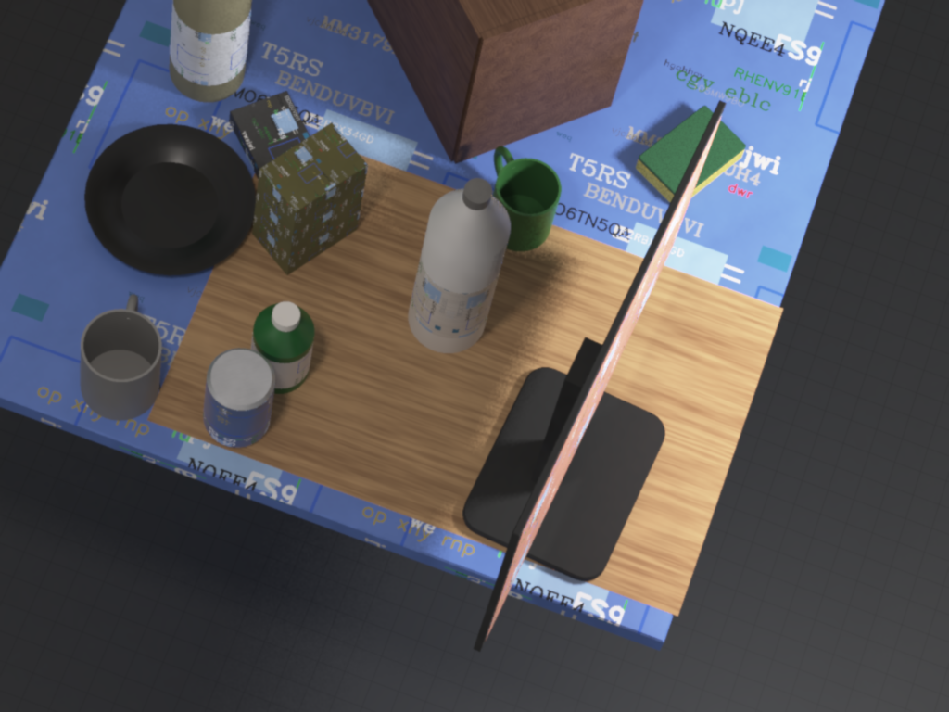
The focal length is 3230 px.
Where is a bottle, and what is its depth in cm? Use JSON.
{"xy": [284, 343], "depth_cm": 349.6}
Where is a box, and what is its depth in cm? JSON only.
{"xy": [309, 198], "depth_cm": 351.8}
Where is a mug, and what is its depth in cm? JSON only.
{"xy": [526, 198], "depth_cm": 372.4}
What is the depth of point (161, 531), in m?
4.322
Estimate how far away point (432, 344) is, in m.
3.622
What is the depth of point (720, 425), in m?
3.635
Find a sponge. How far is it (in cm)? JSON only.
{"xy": [679, 150], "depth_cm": 374.6}
